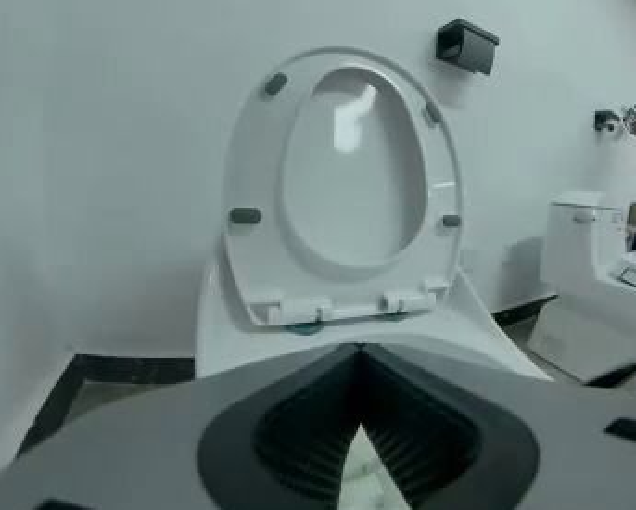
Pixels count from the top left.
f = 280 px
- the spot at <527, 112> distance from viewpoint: 30.8 inches
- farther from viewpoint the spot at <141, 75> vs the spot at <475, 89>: the spot at <475, 89>
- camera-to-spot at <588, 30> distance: 28.5 inches
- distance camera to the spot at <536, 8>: 25.3 inches
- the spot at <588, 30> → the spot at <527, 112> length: 32.2 inches
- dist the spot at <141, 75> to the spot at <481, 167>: 39.9 inches
